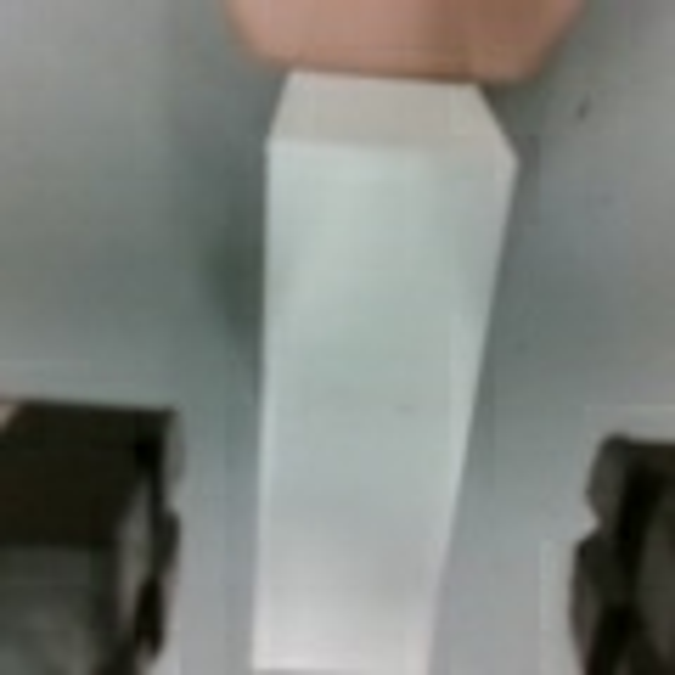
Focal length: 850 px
* **dist the point at <368, 278> to the short white handle at <379, 368>:** 9 mm
* **farther one between the short white handle at <379, 368> and the point at <199, 632>:** the point at <199, 632>
* **distance from camera to the point at <430, 503>:** 80 mm
* **estimated depth of the point at <587, 345>:** 122 mm
* **the point at <464, 194> depth estimate:** 65 mm
* **range to the point at <143, 188>:** 111 mm
* **the point at <390, 177> distance from lens:** 65 mm
